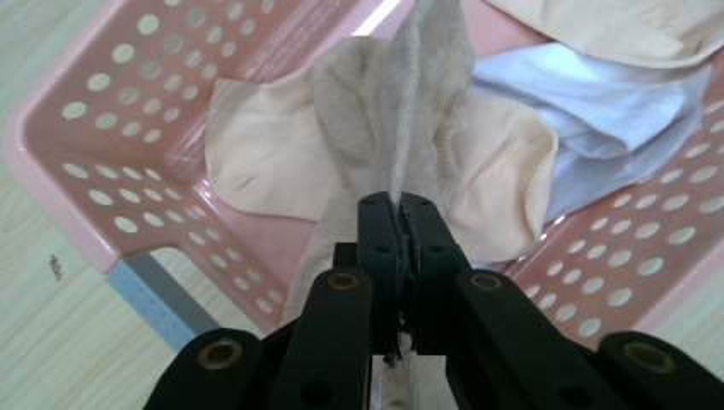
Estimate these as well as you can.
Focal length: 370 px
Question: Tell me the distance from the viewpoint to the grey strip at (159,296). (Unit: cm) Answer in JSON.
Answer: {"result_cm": 13.0}

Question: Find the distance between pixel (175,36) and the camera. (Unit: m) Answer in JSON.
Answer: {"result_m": 0.159}

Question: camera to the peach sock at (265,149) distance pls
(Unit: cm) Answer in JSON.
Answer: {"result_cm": 20.4}

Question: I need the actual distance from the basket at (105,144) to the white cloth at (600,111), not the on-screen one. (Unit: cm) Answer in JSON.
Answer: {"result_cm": 22.2}

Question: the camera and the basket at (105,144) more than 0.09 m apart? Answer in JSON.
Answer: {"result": true}

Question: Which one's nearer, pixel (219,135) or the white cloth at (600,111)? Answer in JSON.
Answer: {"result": "white cloth at (600,111)"}

